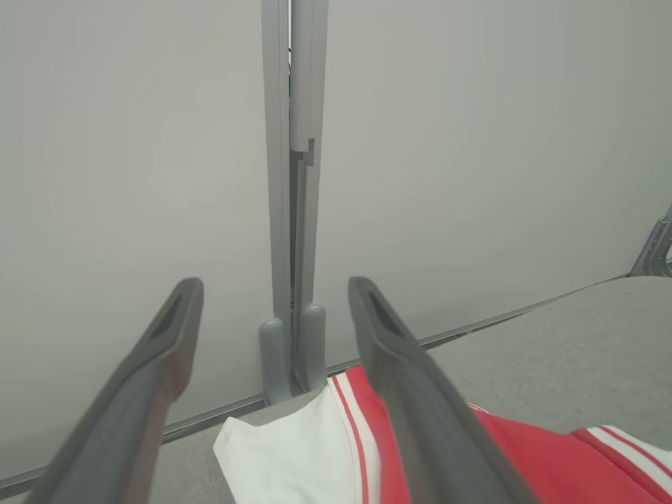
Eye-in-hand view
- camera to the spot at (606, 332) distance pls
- ~39.9 cm
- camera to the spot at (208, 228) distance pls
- ~38.5 cm
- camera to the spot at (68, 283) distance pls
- ~32.8 cm
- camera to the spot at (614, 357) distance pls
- ~36.6 cm
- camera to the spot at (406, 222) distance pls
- ~54.2 cm
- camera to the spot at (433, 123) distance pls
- ~48.2 cm
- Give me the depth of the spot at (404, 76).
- ~43.1 cm
